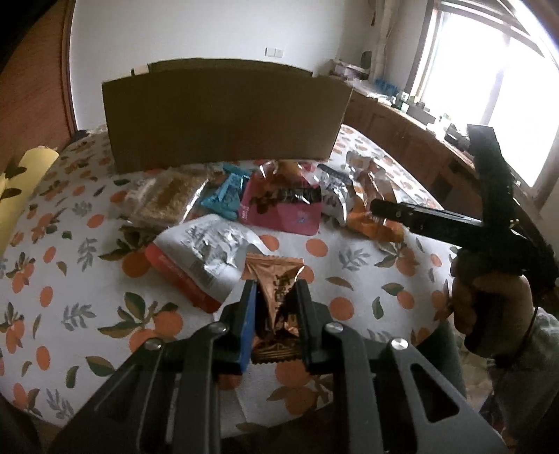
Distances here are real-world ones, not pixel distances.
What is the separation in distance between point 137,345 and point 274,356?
0.092m

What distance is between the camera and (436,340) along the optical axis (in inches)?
5.34

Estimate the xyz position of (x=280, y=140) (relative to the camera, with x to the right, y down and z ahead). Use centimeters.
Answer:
(0.4, -11.9, 26.1)

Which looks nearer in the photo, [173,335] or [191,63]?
[173,335]

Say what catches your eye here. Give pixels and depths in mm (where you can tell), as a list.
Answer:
- brown cardboard box (224, 115): 210 mm
- blue packet (225, 197): 197 mm
- silver-white packet (206, 244): 142 mm
- yellow cushion (21, 175)
- pink packet (283, 206): 196 mm
- grain bar (164, 199): 170 mm

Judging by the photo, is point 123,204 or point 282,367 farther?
point 123,204

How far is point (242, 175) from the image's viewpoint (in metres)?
0.212

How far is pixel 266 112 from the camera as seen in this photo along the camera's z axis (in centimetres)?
22.3

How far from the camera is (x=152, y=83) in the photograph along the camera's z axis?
0.147 metres

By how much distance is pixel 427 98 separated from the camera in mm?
1279

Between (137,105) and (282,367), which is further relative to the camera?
(137,105)

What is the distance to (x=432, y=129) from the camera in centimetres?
98.2

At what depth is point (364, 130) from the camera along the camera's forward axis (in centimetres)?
152.3

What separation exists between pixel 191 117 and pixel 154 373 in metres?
0.232

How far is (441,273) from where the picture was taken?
194 mm

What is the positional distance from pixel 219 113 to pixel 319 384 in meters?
0.263

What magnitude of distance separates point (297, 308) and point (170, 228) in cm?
10.5

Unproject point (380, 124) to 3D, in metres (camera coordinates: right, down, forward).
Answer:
(0.784, -0.818, 1.352)
